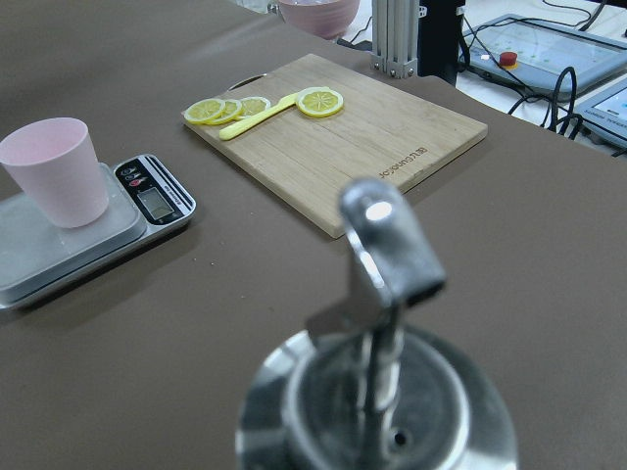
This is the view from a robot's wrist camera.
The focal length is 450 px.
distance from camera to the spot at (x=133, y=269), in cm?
Somewhere near 44.3 cm.

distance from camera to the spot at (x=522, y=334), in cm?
Somewhere near 34.9 cm.

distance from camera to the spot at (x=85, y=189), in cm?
Somewhere near 41.2 cm.

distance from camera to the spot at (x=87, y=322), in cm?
Somewhere near 40.2 cm.

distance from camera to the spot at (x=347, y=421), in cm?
Somewhere near 17.3 cm.

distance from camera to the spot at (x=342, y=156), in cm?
Somewhere near 51.2 cm.

